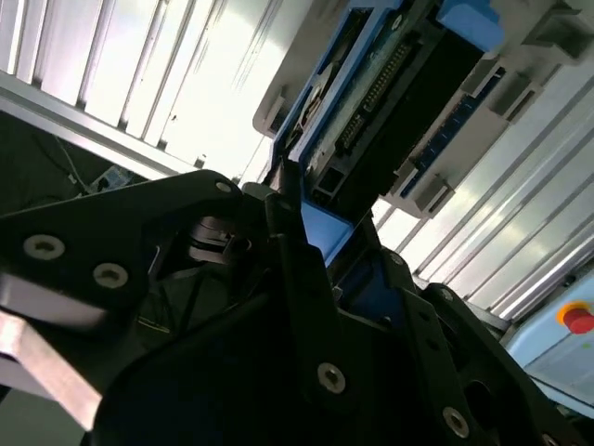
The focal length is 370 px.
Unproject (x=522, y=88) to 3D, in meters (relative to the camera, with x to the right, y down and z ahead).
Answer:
(0.192, -0.112, 0.309)

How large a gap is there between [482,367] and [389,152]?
0.217 feet

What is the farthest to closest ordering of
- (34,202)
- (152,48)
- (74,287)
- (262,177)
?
(34,202) > (262,177) > (152,48) > (74,287)

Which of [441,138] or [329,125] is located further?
[441,138]

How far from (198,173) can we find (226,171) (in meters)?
0.274

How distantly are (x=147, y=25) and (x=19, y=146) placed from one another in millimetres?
1196

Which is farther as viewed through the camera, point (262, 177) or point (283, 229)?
point (262, 177)

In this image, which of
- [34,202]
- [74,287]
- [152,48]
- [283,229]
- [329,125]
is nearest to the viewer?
[74,287]

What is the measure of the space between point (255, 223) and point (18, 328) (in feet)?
0.206

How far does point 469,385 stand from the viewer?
94 millimetres

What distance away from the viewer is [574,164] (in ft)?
1.217

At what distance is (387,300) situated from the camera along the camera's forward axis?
106 millimetres

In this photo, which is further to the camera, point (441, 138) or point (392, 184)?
point (441, 138)

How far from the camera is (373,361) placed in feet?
0.263

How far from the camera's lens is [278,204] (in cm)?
11.2

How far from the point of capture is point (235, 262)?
109 mm

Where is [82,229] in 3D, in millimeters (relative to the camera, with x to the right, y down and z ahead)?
(-42, 2, 71)

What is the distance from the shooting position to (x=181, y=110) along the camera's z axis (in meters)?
0.344

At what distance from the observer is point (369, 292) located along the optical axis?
0.117 m

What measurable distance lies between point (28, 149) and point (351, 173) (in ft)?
4.707

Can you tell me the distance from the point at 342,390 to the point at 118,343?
40mm

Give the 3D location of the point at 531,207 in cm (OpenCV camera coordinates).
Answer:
(25.6, -1.5, 39.5)

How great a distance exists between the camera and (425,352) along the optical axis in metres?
0.080
